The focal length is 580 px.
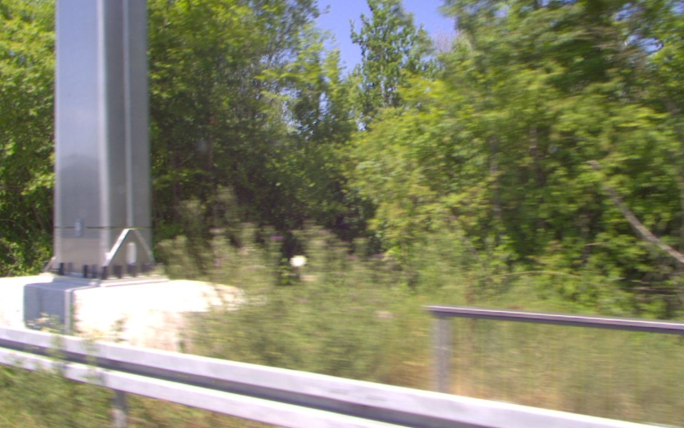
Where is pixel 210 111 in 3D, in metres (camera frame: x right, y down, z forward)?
(-2.55, -1.89, 11.32)

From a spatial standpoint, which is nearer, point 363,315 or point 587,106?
point 363,315

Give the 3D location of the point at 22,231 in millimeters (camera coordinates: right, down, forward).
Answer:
(-7356, 395, 13328)

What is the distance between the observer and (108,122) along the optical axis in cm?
736

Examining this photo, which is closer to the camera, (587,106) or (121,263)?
(121,263)

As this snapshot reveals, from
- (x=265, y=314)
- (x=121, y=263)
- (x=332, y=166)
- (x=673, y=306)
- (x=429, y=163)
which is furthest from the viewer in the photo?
(x=332, y=166)

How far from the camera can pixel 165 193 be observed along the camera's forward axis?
12.6 m

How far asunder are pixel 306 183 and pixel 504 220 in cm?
497

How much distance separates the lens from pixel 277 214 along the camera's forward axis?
13249 mm

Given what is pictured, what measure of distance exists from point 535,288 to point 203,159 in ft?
27.5

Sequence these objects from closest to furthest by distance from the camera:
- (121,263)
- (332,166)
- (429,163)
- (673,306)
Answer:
(121,263) < (673,306) < (429,163) < (332,166)

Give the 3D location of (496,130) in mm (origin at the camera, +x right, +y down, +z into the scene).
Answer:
(2034, -1048, 7815)

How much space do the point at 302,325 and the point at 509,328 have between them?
2308 millimetres

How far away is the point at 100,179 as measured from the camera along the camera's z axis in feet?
24.1

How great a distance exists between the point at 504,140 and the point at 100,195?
19.9 ft

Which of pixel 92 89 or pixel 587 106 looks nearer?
pixel 92 89

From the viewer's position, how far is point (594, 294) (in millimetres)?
7540

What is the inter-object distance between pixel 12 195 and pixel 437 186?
945 cm

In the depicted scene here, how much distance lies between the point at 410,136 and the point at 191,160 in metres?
4.35

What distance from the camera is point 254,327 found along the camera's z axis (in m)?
4.46

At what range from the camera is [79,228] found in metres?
7.58

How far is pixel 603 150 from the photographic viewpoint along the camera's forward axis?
8550 millimetres

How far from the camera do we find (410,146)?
10.4 meters
